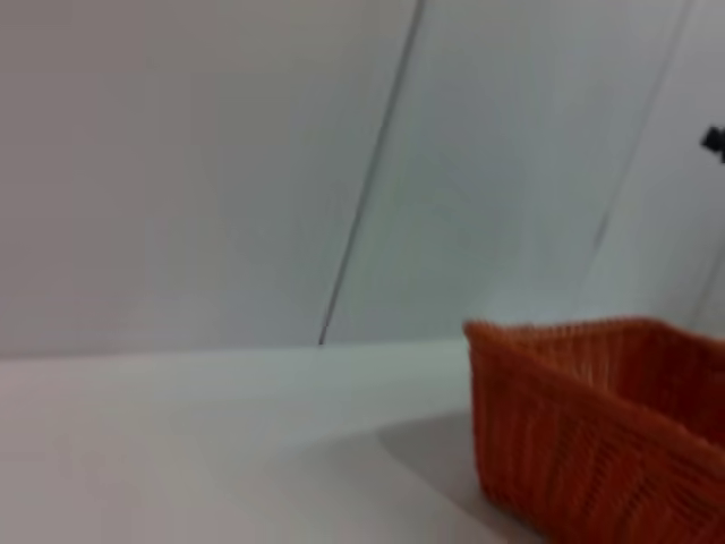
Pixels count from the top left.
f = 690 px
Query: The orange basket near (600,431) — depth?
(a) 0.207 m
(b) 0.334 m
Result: (b)
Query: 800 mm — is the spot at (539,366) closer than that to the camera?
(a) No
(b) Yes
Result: (b)
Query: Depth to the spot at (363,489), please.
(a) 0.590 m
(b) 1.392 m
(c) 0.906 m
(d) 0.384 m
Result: (d)
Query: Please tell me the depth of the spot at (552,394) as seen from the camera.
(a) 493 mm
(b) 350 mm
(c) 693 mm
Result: (b)
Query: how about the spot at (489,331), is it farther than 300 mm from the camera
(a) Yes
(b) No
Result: (a)
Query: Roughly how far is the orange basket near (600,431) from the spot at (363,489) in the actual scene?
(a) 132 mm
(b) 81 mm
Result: (a)
